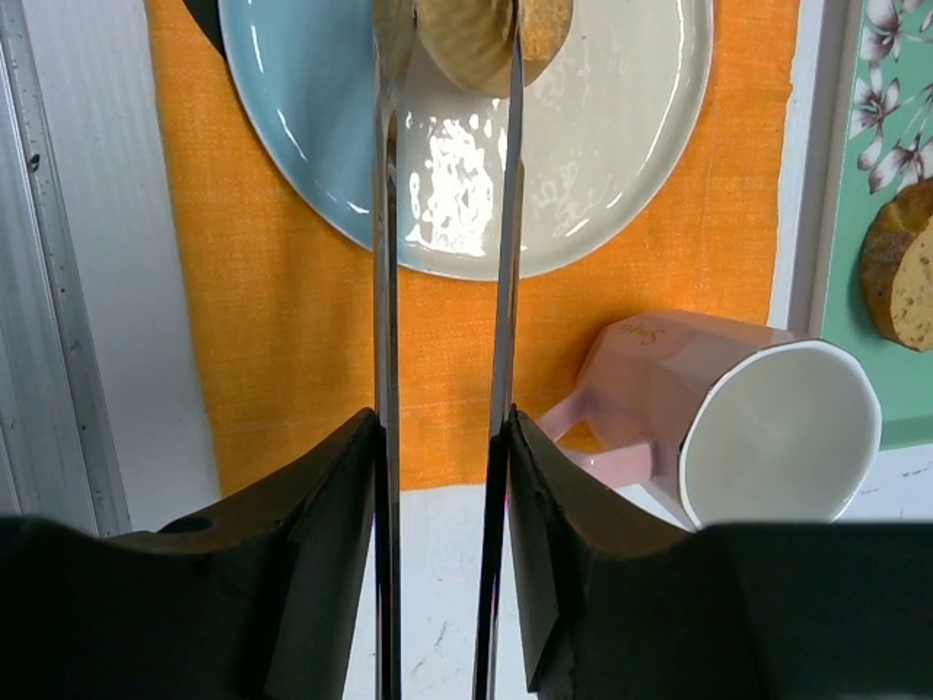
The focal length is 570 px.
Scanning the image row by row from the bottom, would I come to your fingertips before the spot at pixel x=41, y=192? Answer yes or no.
Yes.
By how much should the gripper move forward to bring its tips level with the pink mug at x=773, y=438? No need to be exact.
That'd be 3 cm.
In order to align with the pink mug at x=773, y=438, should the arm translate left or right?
From what I can see, right.
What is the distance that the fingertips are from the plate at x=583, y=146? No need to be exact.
The fingertips are 17 cm from the plate at x=583, y=146.
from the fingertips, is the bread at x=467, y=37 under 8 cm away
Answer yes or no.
no
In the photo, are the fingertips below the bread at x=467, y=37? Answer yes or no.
Yes.
